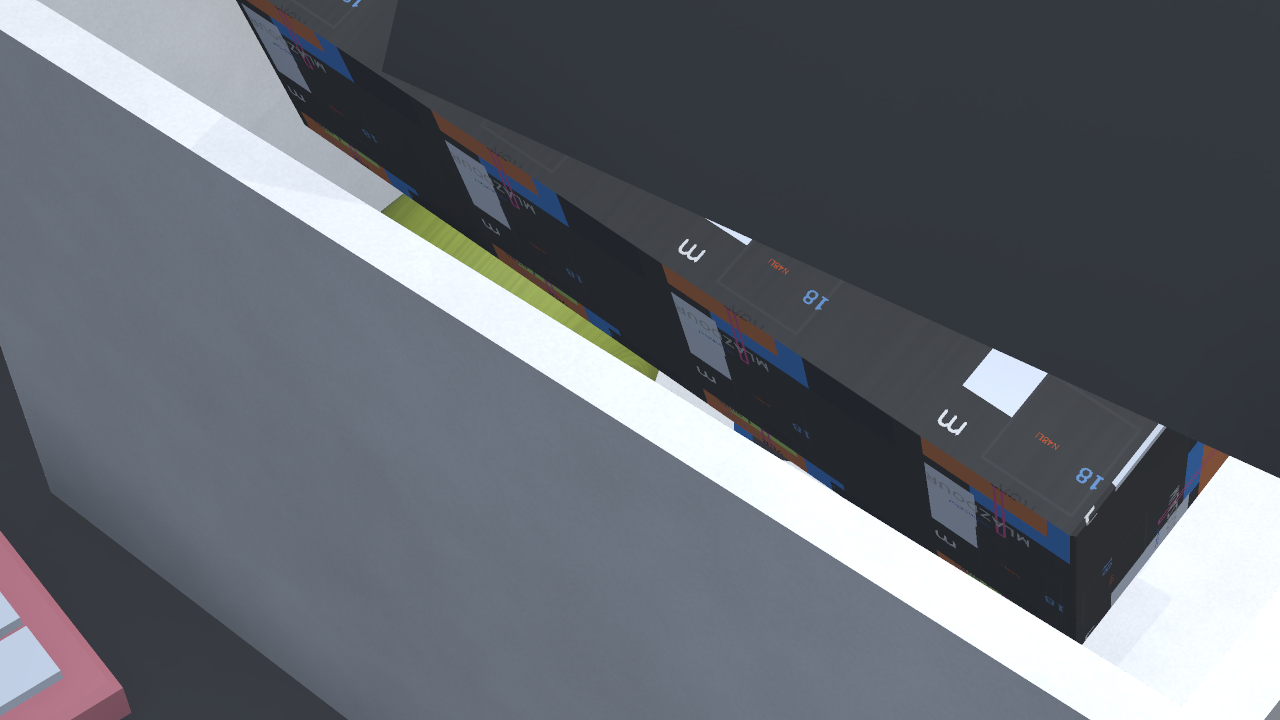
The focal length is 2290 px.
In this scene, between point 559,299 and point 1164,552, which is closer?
point 559,299

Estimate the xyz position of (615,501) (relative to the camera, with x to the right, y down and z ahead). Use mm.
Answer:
(-4, 23, 373)

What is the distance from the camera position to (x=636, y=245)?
1.408ft

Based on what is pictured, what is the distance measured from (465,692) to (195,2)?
0.168 m

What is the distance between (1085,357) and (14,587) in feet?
0.886

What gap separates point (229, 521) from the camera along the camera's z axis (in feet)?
1.634

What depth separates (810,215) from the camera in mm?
394

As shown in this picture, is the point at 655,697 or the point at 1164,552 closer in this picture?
the point at 655,697

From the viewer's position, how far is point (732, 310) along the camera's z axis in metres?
0.420

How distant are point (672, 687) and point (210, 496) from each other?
14.1 centimetres

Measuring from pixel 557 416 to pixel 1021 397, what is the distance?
0.087 metres

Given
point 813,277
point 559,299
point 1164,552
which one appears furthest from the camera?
point 1164,552

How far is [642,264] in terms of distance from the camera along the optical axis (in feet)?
1.428

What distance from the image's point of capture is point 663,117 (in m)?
0.396

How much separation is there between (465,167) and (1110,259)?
0.146 meters

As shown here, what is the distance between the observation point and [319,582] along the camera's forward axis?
48.4 cm

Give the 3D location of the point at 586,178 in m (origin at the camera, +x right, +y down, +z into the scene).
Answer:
(-0.010, -0.035, 0.438)

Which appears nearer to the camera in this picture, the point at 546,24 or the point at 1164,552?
the point at 546,24

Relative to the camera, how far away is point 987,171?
1.240 ft

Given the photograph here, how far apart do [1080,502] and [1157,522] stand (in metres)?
0.050

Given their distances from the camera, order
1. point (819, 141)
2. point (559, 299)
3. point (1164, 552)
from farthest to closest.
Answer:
1. point (1164, 552)
2. point (559, 299)
3. point (819, 141)

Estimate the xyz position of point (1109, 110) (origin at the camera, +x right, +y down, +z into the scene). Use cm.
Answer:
(7.5, -4.0, 36.5)

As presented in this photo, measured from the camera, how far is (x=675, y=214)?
0.431m
